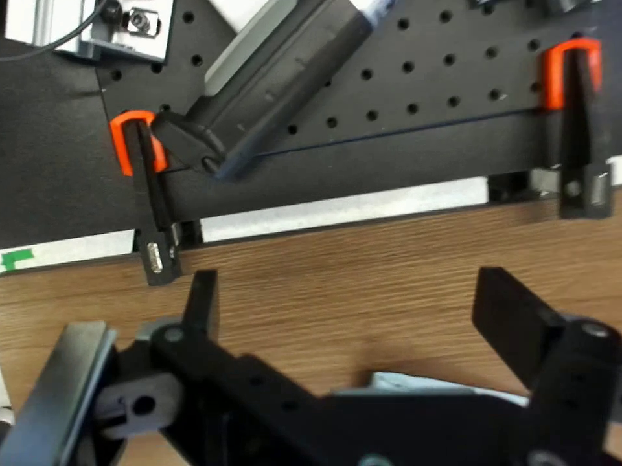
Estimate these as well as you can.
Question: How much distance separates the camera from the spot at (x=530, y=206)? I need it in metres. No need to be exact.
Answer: ~0.33 metres

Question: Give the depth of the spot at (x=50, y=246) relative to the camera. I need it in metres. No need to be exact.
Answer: ~0.32 metres

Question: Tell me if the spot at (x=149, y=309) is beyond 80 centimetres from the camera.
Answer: No

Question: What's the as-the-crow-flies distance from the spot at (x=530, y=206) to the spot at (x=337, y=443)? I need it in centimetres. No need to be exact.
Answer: ~30 centimetres

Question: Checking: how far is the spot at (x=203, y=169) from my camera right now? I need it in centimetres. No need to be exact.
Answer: ~25 centimetres

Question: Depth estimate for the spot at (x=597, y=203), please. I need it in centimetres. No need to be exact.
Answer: ~28 centimetres

